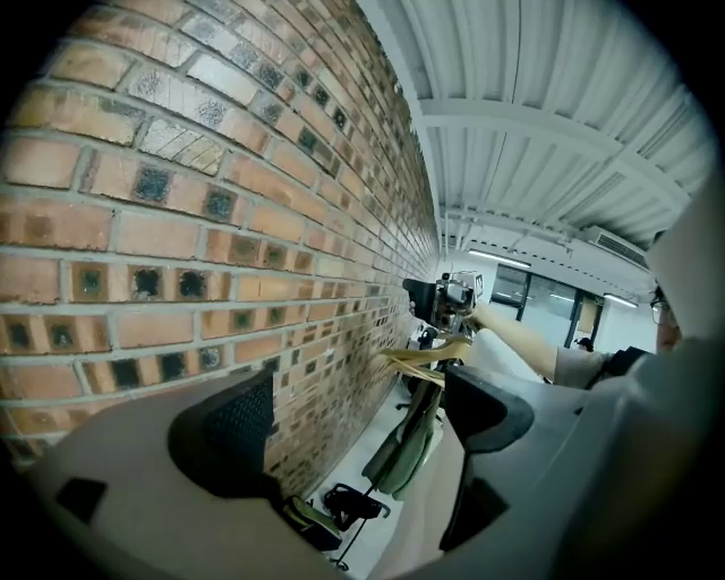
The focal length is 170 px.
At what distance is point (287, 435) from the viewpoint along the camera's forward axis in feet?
1.443

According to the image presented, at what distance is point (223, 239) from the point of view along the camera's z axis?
0.212 m

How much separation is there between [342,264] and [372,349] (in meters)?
0.639

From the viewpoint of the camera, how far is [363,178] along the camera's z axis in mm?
468

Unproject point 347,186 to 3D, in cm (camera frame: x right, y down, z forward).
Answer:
(-3.6, -27.3, 41.9)

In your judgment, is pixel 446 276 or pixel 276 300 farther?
pixel 446 276

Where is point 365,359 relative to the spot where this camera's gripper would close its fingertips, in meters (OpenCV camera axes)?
(0.017, 0.340, 0.793)

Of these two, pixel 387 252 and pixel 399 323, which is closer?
pixel 387 252

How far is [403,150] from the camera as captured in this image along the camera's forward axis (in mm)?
665

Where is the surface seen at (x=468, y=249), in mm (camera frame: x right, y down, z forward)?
(2275, -816, 3242)

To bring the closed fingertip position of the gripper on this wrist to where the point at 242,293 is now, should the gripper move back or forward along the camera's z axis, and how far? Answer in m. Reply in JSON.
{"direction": "forward", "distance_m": 0.152}

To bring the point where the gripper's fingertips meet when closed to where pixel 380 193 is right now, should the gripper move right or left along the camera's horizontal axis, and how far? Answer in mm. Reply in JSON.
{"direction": "right", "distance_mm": 63}

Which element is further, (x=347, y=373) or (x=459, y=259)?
(x=459, y=259)

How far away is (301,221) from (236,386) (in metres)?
0.330

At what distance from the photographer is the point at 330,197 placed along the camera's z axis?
380 millimetres

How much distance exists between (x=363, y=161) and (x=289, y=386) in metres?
0.681

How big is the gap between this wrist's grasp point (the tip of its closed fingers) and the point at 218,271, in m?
0.261

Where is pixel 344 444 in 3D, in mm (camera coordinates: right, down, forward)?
(-124, 1231, 1071)

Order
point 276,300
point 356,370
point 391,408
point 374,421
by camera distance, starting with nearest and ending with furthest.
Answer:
point 276,300, point 356,370, point 374,421, point 391,408

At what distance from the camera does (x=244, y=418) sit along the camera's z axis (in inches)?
2.57

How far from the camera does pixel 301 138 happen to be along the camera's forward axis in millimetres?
261

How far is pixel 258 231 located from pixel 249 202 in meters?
0.051

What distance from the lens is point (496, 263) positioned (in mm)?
3266

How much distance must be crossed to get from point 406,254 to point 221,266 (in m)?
1.020

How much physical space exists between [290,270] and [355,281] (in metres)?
0.281

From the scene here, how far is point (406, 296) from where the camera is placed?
55.05 inches

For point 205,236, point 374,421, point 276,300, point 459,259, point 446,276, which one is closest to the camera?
point 205,236
